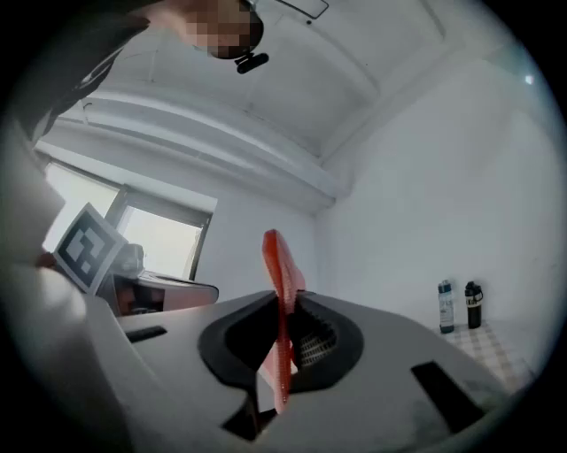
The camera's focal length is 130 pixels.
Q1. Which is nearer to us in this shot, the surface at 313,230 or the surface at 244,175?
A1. It's the surface at 244,175.

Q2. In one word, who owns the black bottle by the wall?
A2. Unknown

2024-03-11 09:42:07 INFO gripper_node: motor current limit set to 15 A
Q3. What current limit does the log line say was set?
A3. 15 A

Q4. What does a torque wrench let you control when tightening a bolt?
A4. How much torque is applied

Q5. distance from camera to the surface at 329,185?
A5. About 105.1 cm.

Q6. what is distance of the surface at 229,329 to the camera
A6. 5.1 cm, roughly.

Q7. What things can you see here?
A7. Two bottles, a window, a checked cloth, a black gripper, a reddish item, a marker tag and a person

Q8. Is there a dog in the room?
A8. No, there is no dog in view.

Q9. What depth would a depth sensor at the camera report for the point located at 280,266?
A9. Its depth is about 10.2 cm.

